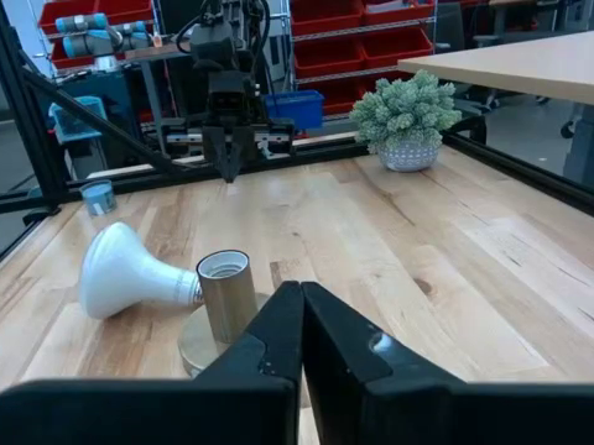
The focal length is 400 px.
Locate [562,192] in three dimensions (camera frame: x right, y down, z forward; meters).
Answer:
(0.319, -0.036, 0.513)

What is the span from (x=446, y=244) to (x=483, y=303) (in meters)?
0.10

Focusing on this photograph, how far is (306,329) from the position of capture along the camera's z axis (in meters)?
0.09

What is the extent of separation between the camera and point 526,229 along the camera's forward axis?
0.45m

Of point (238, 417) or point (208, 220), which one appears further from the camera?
point (208, 220)

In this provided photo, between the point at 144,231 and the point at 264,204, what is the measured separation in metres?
0.17

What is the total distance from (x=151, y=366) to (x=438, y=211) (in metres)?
0.37

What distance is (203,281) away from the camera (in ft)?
0.92

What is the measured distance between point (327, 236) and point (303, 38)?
6.476ft

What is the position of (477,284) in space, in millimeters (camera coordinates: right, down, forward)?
(158, 55, 368)

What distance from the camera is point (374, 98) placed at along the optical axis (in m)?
0.60

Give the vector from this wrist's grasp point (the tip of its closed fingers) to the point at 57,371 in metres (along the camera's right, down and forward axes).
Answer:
(-0.196, 0.103, 0.201)

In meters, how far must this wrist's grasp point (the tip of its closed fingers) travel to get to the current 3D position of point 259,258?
0.34

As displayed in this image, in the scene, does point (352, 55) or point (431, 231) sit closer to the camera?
point (431, 231)

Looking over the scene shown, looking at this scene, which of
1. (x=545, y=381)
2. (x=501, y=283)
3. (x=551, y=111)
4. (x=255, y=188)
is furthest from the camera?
(x=551, y=111)

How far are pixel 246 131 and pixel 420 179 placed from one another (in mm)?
264

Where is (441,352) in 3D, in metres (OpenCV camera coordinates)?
(0.103, 0.094, 0.299)

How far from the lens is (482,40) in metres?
2.98

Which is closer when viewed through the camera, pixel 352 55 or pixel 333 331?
pixel 333 331

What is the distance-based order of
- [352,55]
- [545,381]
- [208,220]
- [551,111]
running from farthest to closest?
[551,111], [352,55], [208,220], [545,381]

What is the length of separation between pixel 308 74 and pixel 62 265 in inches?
78.99

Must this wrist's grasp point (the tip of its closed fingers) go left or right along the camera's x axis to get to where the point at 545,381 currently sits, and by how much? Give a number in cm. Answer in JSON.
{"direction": "right", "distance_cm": 15.8}

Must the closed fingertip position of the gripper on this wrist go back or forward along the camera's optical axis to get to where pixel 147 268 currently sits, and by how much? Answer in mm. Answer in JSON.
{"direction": "forward", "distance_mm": 247}

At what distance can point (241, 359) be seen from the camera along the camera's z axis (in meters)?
0.06

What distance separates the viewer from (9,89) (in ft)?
1.97

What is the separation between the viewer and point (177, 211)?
593mm

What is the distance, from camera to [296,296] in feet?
0.31
